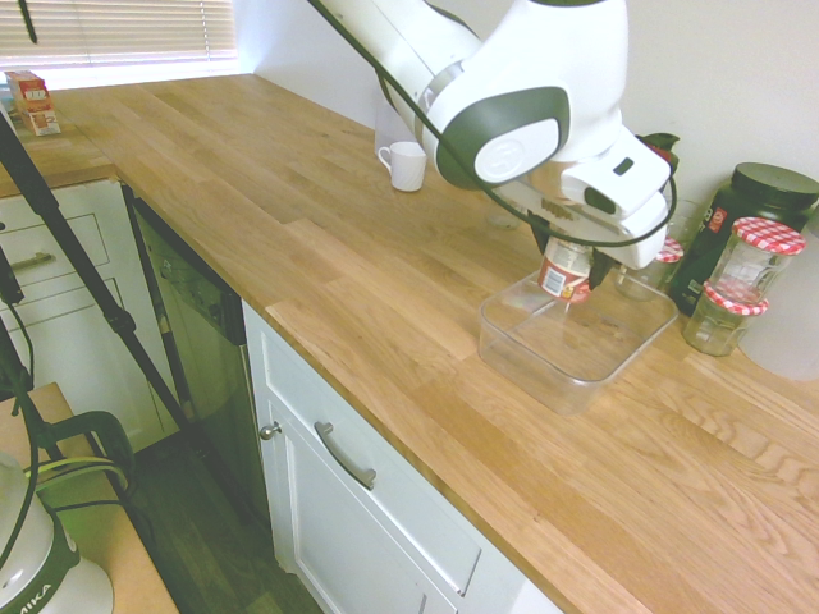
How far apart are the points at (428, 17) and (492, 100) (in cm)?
11.9
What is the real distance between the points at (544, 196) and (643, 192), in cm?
12.3
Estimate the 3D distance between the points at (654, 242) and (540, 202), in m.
0.130
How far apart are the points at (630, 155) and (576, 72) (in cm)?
11.1
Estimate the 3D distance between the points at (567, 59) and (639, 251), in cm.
19.5
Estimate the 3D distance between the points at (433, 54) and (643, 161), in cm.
20.3
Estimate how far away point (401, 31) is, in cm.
41.5
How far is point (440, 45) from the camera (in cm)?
40.7
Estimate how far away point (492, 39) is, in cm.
36.7
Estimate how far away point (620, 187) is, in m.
0.431
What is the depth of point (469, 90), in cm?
36.5
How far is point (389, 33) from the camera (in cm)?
41.3
